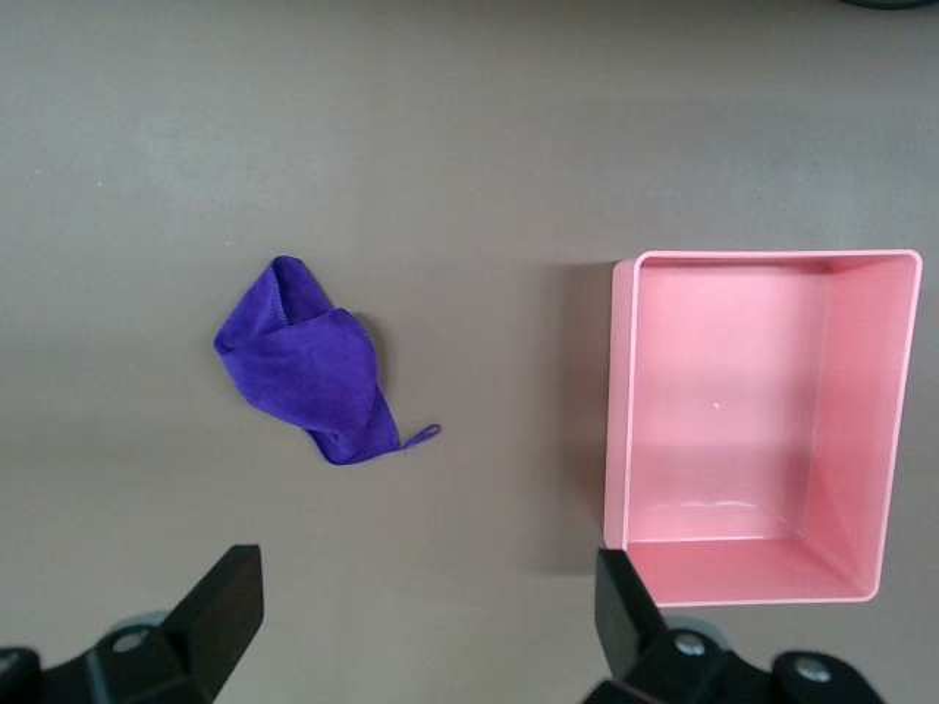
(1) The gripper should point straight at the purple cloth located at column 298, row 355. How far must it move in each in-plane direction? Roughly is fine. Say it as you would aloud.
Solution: left by fifteen centimetres, up by two centimetres
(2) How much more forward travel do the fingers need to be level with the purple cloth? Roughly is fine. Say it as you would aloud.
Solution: thirty-seven centimetres
